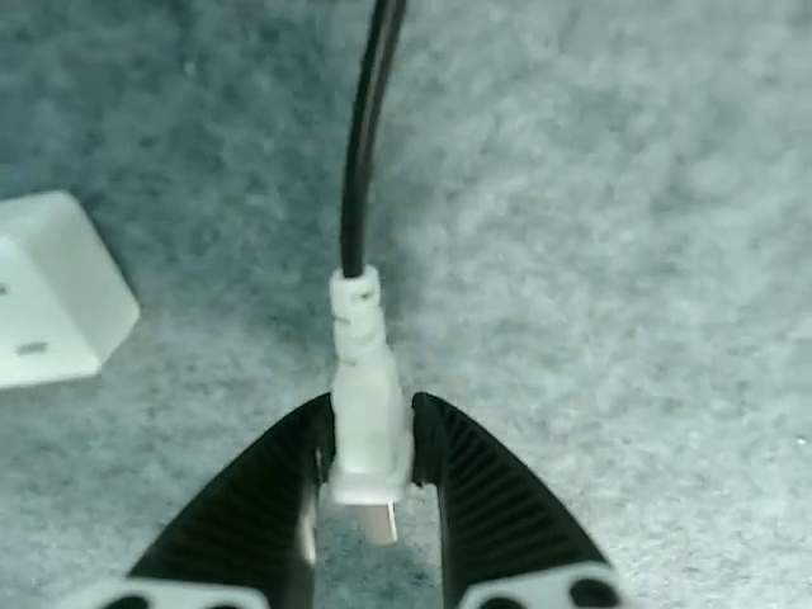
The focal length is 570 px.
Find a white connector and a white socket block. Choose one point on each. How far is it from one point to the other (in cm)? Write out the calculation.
White connector: pixel (371, 476), depth: about 11.1 cm
White socket block: pixel (69, 307), depth: about 9.6 cm
Gap in the image plane: about 5.9 cm
Depth gap = 11.1 - 9.6 = 1.5 cm
Distance = sqrt(gap in the image plane^2 + depth gap^2) = sqrt(5.9^2 + 1.5^2) = 6.1 cm
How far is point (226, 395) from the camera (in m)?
0.134
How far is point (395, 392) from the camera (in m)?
0.108
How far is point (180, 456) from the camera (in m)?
0.146
